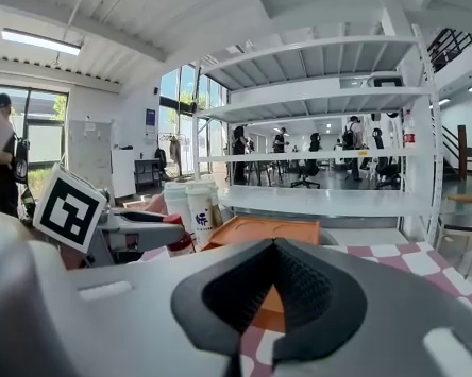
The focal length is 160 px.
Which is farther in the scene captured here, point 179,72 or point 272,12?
point 179,72

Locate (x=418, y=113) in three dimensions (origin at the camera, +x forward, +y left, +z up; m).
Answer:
(0.670, -1.439, 0.559)

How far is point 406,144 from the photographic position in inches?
30.16

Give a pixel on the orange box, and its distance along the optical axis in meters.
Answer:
[270,234], 0.384 meters

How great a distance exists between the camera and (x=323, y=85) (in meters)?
4.079

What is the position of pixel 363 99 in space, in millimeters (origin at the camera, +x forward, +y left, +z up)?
(827, -937, 652)

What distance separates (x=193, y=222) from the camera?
0.463 m

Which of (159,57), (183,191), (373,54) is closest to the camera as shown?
(183,191)

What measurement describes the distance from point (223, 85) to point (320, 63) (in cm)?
107.5

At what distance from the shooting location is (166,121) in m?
4.911

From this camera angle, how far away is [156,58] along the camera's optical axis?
6.978ft

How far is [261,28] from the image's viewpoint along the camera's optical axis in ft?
4.505

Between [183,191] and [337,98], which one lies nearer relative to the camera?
[183,191]

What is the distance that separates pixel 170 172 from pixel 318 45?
5344 mm

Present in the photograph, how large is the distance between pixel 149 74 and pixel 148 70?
0.283 ft

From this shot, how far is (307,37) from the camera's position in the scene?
13.454ft

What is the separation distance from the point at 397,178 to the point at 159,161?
5.678 metres

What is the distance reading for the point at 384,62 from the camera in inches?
28.76
